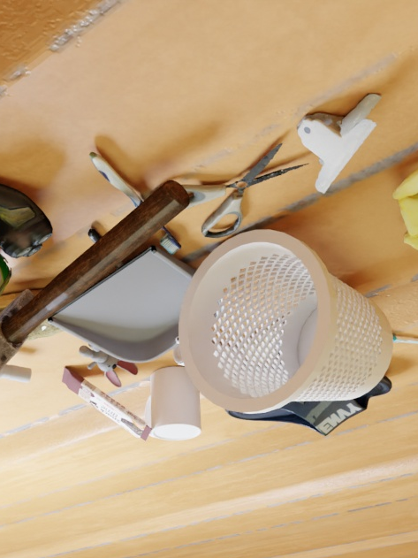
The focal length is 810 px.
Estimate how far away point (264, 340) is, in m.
1.069
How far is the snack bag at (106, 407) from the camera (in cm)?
120.5
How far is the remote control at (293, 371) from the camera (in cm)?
106.6
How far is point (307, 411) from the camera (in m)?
1.213
